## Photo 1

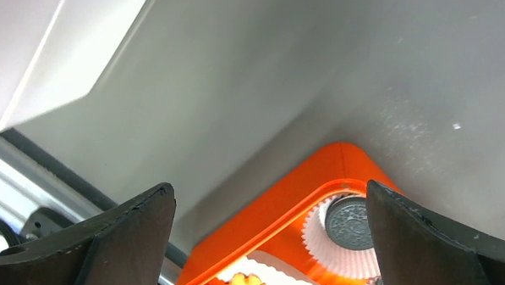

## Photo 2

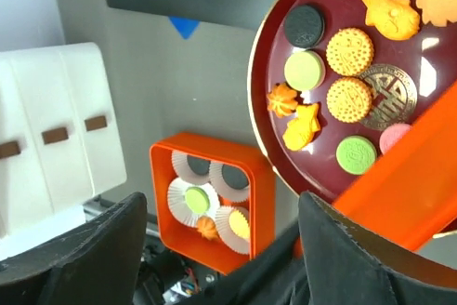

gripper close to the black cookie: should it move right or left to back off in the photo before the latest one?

Left.

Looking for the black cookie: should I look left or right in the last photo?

Right.

